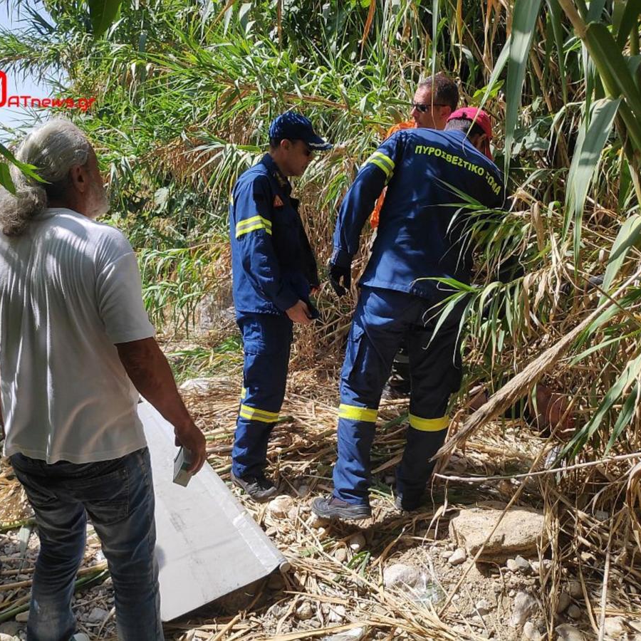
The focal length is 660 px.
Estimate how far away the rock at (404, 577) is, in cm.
234.8
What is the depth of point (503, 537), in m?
2.266
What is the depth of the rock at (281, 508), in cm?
281.4
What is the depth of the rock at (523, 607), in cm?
212.7
